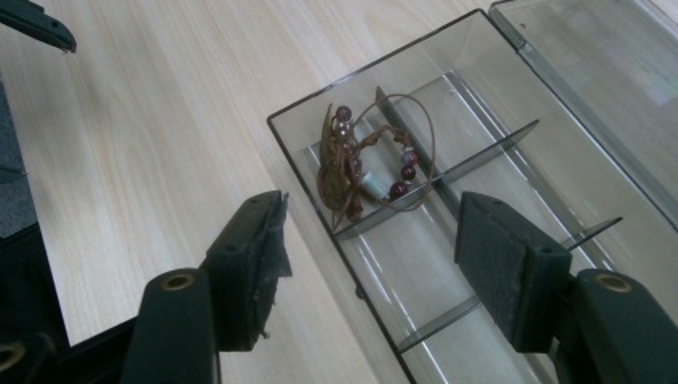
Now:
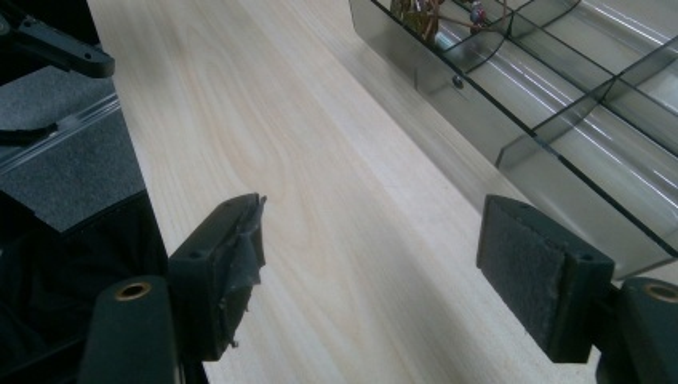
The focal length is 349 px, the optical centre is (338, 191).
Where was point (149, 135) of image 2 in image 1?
[64, 237]
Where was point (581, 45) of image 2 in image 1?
[506, 196]
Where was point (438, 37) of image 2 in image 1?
[367, 174]
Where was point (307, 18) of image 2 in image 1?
[240, 104]
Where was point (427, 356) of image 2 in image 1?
out of view
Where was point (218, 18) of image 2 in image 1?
[142, 83]
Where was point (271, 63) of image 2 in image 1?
[196, 161]
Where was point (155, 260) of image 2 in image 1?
hidden
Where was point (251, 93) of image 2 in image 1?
[174, 199]
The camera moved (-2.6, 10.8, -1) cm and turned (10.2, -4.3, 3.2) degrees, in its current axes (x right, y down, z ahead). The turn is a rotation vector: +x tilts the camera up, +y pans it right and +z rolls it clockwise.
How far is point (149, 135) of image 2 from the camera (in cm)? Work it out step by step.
Same point in image 1: (64, 237)
Lens distortion: small
Corrected for the turn = (64, 237) rotated by (-10.2, 4.3, -3.2) degrees = (98, 313)
Parallax in y = 313 - 135 = 178 px
Pixels from centre = 313 - 191 = 122 px
Depth = (focal length · move down - pixels from centre · move ahead) / parallax = (349 · 10.8 - 122 · (-1)) / 178 = (3769.2 - (-122)) / 178 = 3891.2 / 178 = 21.9 cm
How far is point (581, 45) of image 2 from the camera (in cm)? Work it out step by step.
Same point in image 1: (506, 196)
Lens distortion: small
Corrected for the turn = (506, 196) rotated by (-10.2, 4.3, -3.2) degrees = (545, 250)
Parallax in y = 250 - 45 = 205 px
Pixels from centre = 250 - 191 = 59 px
Depth = (focal length · move down - pixels from centre · move ahead) / parallax = (349 · 10.8 - 59 · (-1)) / 205 = (3769.2 - (-59)) / 205 = 3828.2 / 205 = 18.7 cm
